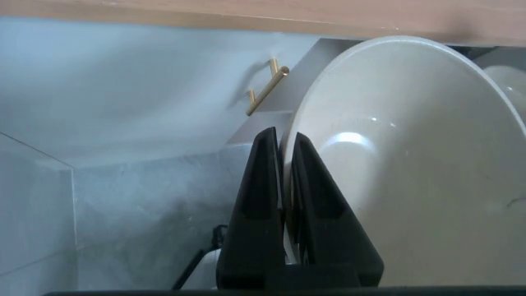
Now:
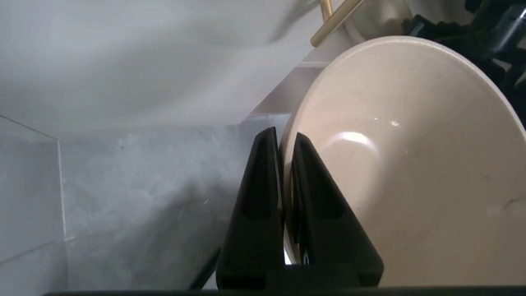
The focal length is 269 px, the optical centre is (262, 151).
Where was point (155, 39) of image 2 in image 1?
[158, 115]
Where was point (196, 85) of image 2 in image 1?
[182, 132]
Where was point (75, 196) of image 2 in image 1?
[84, 213]
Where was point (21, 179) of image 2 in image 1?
[49, 199]
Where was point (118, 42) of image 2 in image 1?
[137, 118]
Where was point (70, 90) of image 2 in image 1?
[101, 139]
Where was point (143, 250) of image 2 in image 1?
[139, 257]
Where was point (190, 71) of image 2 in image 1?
[177, 126]
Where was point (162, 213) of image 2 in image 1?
[155, 225]
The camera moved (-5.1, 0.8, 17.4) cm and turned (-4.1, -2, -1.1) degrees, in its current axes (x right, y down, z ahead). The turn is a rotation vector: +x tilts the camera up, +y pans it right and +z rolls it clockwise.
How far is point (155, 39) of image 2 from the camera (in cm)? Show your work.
Match in image 1: (158, 115)
Lens distortion: small
With the camera's turn undone = (158, 115) rotated by (4.1, 2, 1.1) degrees = (168, 94)
Shift in y = 94 - 39 = 55 px
Pixels from centre = 94 - 151 = -57 px
Depth = (focal length * move down - pixels from centre * move ahead) / shift = (269 * 0.8 - (-57) * 17.4) / 55 = (215.2 - (-991.8)) / 55 = 1207 / 55 = 21.9 cm
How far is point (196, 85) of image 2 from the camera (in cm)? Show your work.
Match in image 1: (182, 132)
Lens distortion: small
With the camera's turn undone = (182, 132) rotated by (4.1, 2, 1.1) degrees = (192, 111)
Shift in y = 111 - 85 = 26 px
Pixels from centre = 111 - 151 = -40 px
Depth = (focal length * move down - pixels from centre * move ahead) / shift = (269 * 0.8 - (-40) * 17.4) / 26 = (215.2 - (-696)) / 26 = 911.2 / 26 = 35.0 cm
